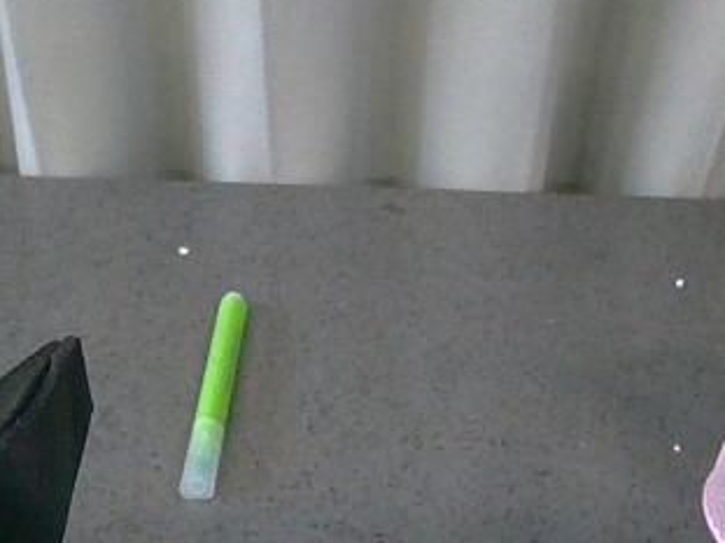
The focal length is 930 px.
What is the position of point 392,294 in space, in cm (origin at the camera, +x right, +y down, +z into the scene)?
(1.8, 1.3, 56.2)

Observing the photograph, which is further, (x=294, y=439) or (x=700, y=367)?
(x=700, y=367)

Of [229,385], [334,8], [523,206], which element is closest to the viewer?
[229,385]

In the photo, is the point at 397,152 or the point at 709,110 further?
the point at 397,152

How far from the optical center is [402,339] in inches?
20.93

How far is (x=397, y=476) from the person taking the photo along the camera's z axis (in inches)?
17.82

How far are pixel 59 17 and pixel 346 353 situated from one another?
284 millimetres

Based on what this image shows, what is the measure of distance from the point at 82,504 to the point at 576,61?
416 mm

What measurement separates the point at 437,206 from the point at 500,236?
0.171ft

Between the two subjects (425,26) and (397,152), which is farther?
(397,152)

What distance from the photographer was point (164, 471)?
1.473 feet

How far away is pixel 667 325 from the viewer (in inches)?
21.70

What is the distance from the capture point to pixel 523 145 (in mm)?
638

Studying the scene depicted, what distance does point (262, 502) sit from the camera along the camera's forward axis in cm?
43.8

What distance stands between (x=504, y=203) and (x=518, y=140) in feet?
0.149

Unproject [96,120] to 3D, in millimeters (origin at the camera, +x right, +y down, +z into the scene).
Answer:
(-184, -106, 641)

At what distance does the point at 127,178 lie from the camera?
680 millimetres

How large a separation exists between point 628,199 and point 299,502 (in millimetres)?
350

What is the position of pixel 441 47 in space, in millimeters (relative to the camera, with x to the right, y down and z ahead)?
(53, -148, 605)

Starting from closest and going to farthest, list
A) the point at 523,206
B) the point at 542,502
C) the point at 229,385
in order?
1. the point at 542,502
2. the point at 229,385
3. the point at 523,206

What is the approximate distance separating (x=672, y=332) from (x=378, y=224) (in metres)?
0.198

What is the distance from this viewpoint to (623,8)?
2.022 feet

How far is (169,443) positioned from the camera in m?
0.464
